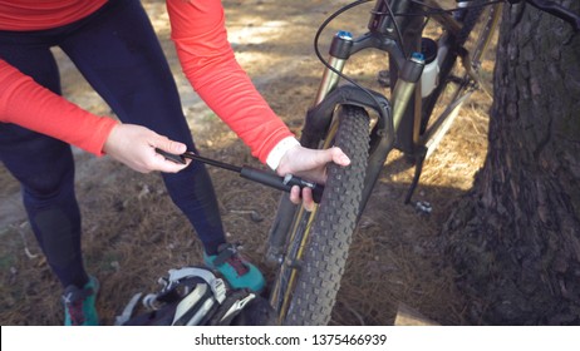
Which one is closer up, the backpack or the bicycle pump? the bicycle pump
Please compute the straight-line distance between the bicycle pump @ (x=252, y=173) and the bicycle fork leg @ (x=309, y=142). Measure in feet. ~0.7 ft
Tell me if the bicycle wheel @ (x=324, y=231) is beyond 1.4 ft from the camera. (Y/N) Y
which one closer to camera, the bicycle fork leg @ (x=309, y=142) or the point at (x=108, y=240)? the bicycle fork leg @ (x=309, y=142)
Distance from camera to the sneaker @ (x=235, y=268): does it exceed 3 ft? (Y/N) Y
